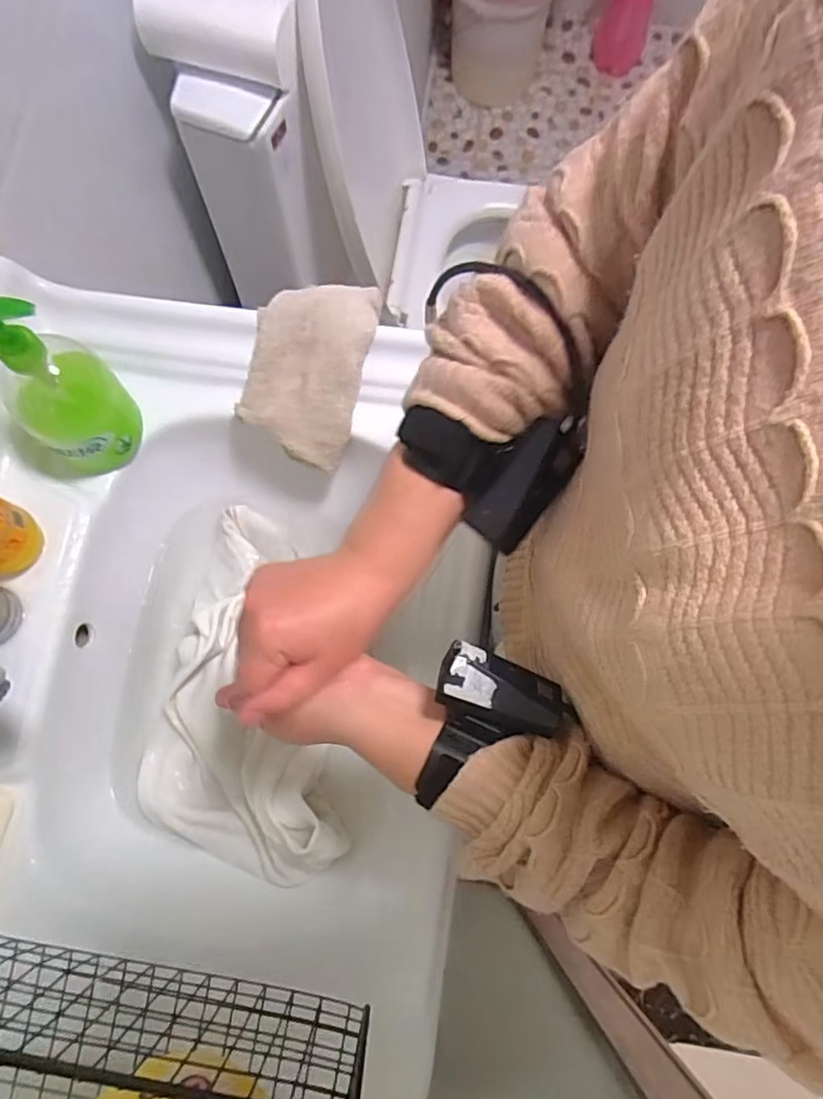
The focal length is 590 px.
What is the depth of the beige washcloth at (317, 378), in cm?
52.8
